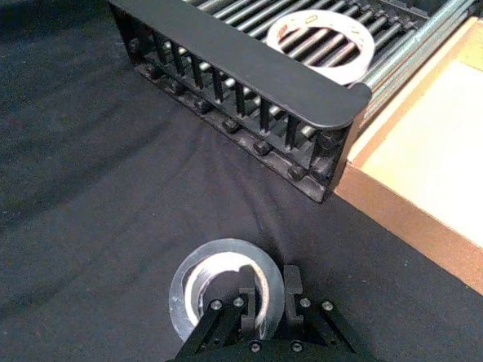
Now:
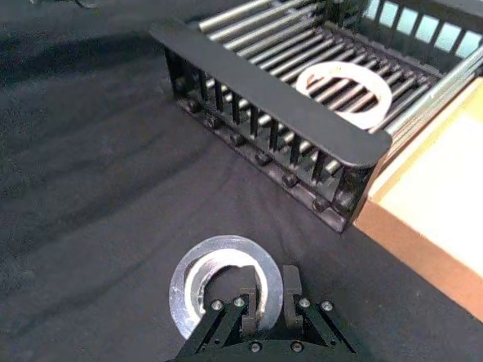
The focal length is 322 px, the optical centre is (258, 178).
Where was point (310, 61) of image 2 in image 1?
[283, 11]
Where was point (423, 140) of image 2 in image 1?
[410, 93]
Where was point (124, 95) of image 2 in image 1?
[74, 64]
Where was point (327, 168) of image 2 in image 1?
[303, 131]
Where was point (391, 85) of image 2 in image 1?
[374, 32]
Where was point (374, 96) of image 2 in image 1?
[355, 46]
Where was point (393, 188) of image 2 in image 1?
[378, 149]
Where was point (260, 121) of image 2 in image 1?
[227, 84]
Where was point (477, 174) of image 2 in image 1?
[470, 128]
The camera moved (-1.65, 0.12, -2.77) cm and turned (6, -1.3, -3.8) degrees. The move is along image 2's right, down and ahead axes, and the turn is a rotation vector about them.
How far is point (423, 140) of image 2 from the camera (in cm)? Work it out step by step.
In image 1: (410, 93)
Lens distortion: small
Corrected for the turn = (410, 93) rotated by (-6, 1.3, 3.8) degrees = (420, 138)
Shift in x = 420 - 423 = -3 px, too small to triangulate
Depth by eye ≈ 24.9 cm
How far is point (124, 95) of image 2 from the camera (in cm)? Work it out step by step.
In image 1: (74, 64)
Lens distortion: small
Corrected for the turn = (74, 64) rotated by (-6, 1.3, 3.8) degrees = (96, 91)
Shift in x = 96 - 124 = -28 px
Pixels from centre = 96 - 258 = -162 px
Depth = (focal length × move right - pixels from centre × move ahead) / shift = (322 × (-1.65) - (-162) × (-2.77)) / (-28) = (-531.3 - 448.74) / (-28) = -980.04 / (-28) = 35.0 cm
